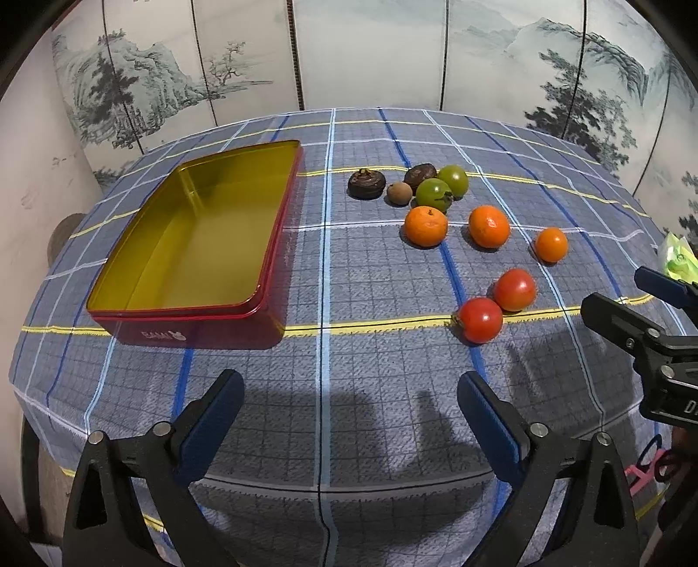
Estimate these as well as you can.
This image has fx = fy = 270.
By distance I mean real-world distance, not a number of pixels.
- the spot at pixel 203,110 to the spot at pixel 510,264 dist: 131.3 cm
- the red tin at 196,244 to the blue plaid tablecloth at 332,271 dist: 15.2 cm
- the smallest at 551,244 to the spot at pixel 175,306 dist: 34.4 cm
